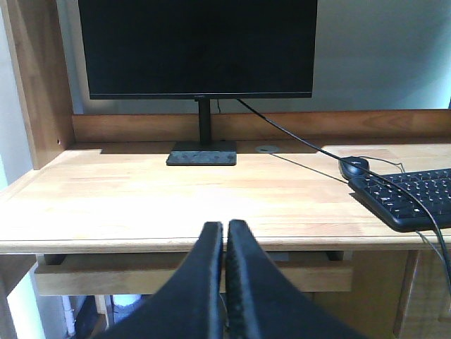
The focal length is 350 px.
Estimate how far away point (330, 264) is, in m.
0.57
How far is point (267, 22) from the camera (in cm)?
78.2
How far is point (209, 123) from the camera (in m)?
0.94
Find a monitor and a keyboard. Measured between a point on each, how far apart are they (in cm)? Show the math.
Monitor: at (197, 46), depth: about 79.9 cm
Keyboard: at (438, 194), depth: about 61.0 cm
Difference across the image: about 53.6 cm
Depth difference = 79.9 - 61.0 = 18.9 cm
Total distance = sqrt(difference across the image^2 + depth difference^2) = sqrt(53.6^2 + 18.9^2) = 56.8 cm
